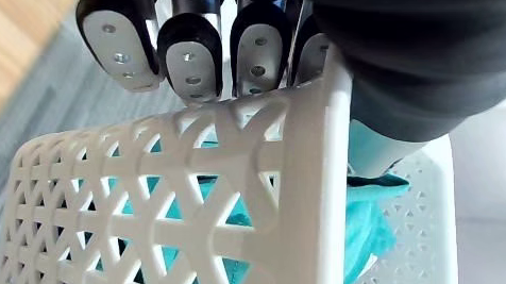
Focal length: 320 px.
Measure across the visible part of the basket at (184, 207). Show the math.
Real size ~ 27.0 cm
Endpoints: (5, 207), (452, 207)
Size in the image = 452 - 5 = 447 px
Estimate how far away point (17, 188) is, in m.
0.16
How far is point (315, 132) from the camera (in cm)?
7.0
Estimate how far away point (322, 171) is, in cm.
6.7
